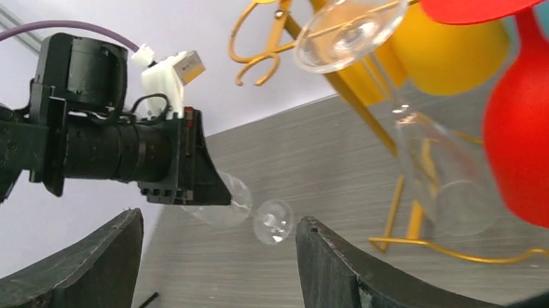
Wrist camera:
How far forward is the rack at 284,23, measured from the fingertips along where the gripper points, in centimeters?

approximately 20 cm

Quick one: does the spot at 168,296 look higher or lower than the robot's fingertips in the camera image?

lower

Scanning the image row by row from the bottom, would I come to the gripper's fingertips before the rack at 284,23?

yes

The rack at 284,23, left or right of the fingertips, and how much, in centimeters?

5 cm right

